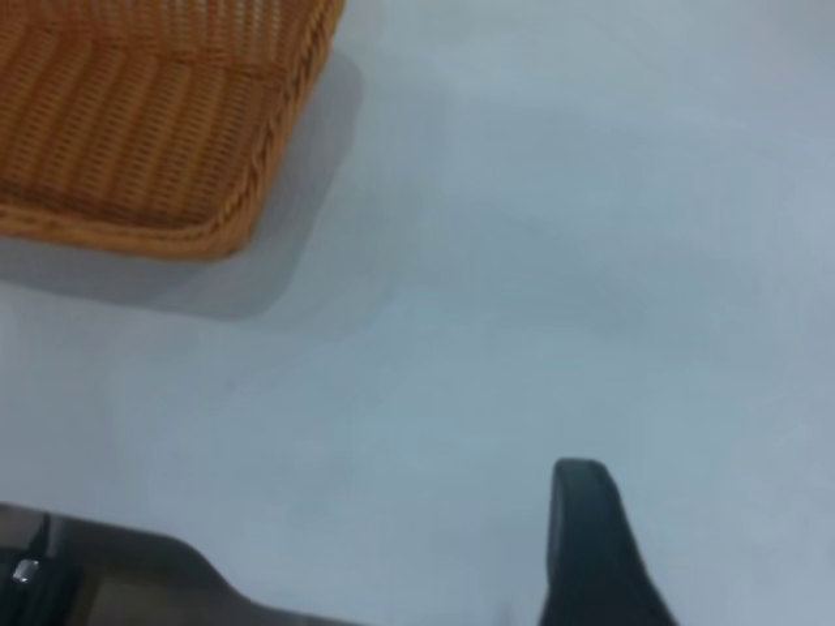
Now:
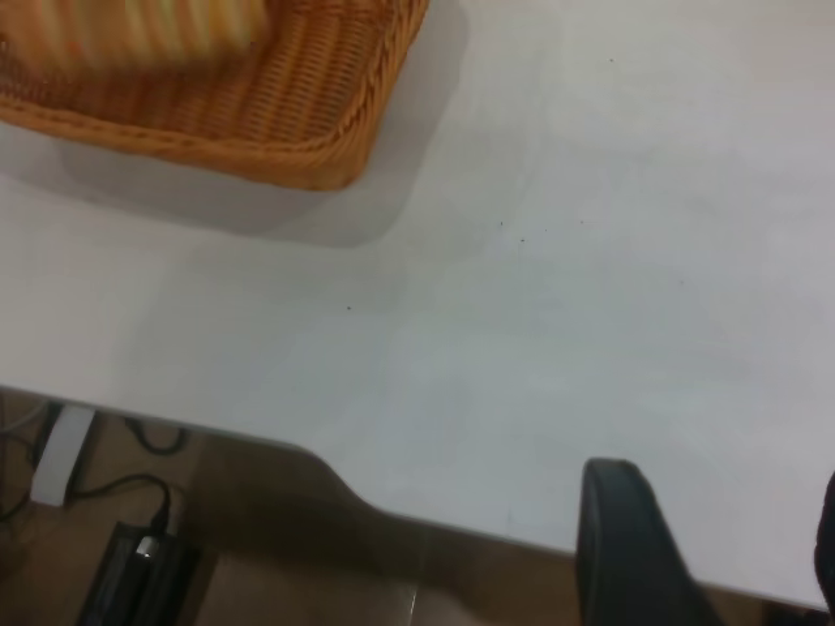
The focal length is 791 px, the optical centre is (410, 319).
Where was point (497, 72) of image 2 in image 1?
[389, 136]
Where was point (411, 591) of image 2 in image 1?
hidden
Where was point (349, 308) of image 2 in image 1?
[232, 386]
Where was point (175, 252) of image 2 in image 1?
[43, 321]
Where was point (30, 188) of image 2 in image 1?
out of view
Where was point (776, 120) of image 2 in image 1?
[658, 199]
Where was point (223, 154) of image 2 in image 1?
[92, 241]
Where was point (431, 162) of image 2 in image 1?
[320, 229]
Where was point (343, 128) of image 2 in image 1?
[224, 217]
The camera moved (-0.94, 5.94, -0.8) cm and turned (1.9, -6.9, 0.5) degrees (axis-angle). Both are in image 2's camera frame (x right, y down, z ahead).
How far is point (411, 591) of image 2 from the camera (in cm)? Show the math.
Same point in image 1: hidden, so can't triangulate
Estimated depth ≈ 120.2 cm
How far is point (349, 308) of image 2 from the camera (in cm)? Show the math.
Same point in image 1: (232, 386)
Lens distortion: small
With the camera's turn undone = (232, 386) rotated by (-1.9, 6.9, -0.5) degrees = (330, 412)
Shift in y = 412 - 308 = 104 px
Pixels from centre = 412 - 319 = 93 px
Depth = (focal length × move down - pixels from centre × move ahead) / shift = (791 × 5.94 - 93 × (-0.8)) / 104 = (4698.54 - (-74.4)) / 104 = 4772.94 / 104 = 45.9 cm
